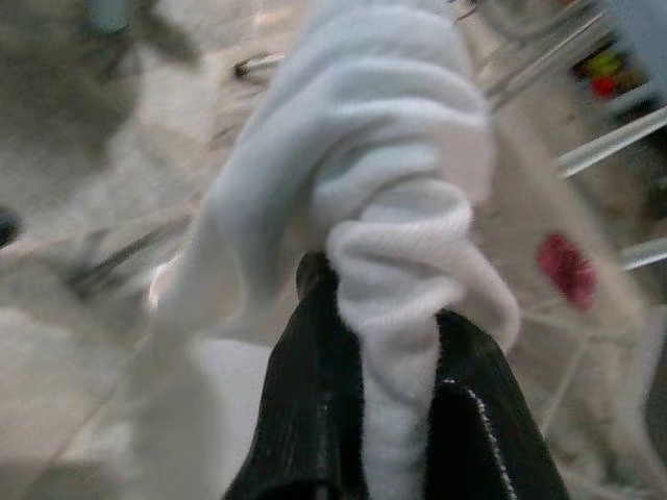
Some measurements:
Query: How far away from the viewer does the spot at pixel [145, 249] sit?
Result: 806 mm
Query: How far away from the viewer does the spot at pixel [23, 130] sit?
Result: 791 mm
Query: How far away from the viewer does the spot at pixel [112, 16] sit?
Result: 864 mm
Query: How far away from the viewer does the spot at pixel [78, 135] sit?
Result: 818 mm
